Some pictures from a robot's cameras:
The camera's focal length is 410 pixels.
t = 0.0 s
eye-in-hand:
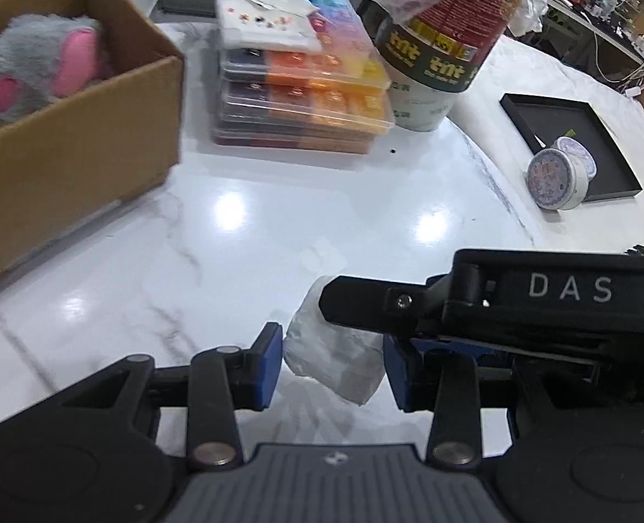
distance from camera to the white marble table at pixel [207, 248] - 24.4 cm
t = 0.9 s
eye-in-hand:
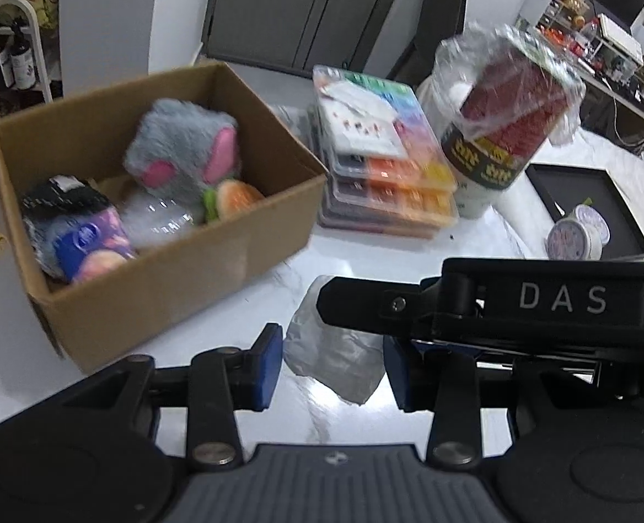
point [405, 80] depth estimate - 175.2 cm
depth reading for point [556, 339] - 7.6 cm
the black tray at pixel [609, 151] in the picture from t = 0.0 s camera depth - 100.9 cm
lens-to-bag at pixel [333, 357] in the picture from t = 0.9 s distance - 14.6 cm
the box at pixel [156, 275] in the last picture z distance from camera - 21.3 cm
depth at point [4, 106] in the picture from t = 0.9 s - 86.2 cm
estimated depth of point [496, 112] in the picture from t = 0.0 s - 92.9 cm
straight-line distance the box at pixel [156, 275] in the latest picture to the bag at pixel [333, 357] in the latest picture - 11.9 cm
